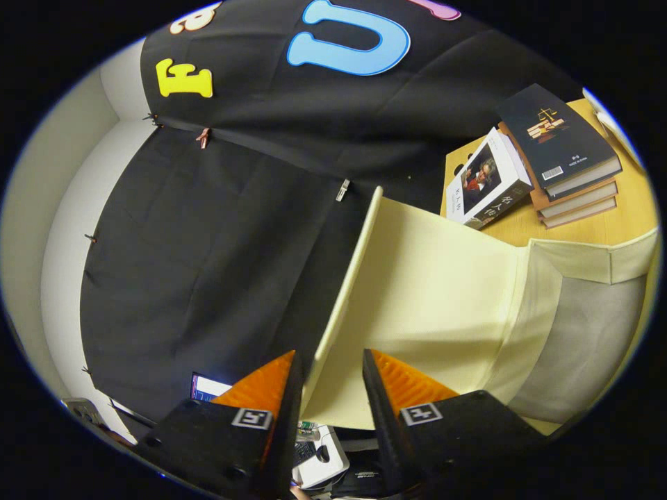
Tell me if the point at (140, 256) is nearer to the camera than 30 cm.
A) No
B) Yes
=> A) No
Estimate the camera's range to the point at (456, 157).
A) 28.3 cm
B) 61.1 cm
=> B) 61.1 cm
Depth reading at the point at (454, 205)?
A) 51.3 cm
B) 224.2 cm
C) 107.3 cm
=> A) 51.3 cm
Depth reading at the point at (279, 123)?
A) 106.9 cm
B) 153.2 cm
C) 74.6 cm
=> C) 74.6 cm
